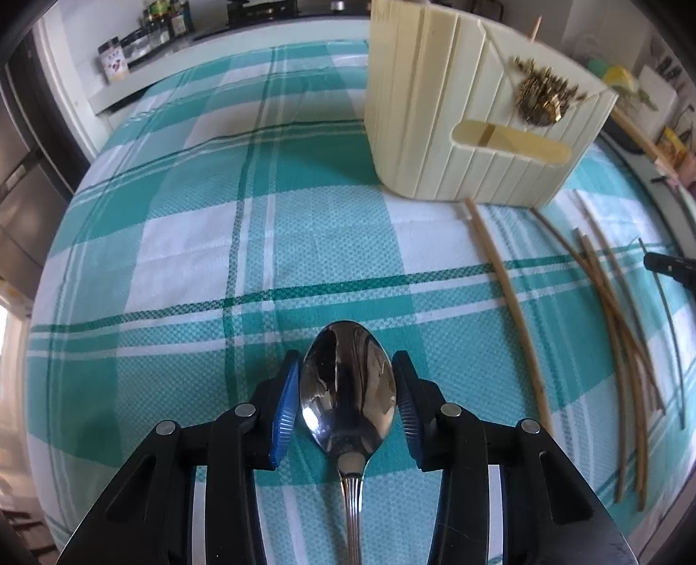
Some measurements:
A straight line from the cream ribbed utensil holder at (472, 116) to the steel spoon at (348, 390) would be 145 mm long.
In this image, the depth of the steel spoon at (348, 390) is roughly 96 mm.
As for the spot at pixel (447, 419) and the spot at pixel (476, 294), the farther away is the spot at pixel (476, 294).
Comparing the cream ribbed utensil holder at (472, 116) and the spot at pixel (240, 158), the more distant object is the spot at pixel (240, 158).
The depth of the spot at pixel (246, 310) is 136 mm.
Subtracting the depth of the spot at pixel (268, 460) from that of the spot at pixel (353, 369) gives 36 mm.
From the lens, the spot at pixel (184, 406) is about 111 mm away.
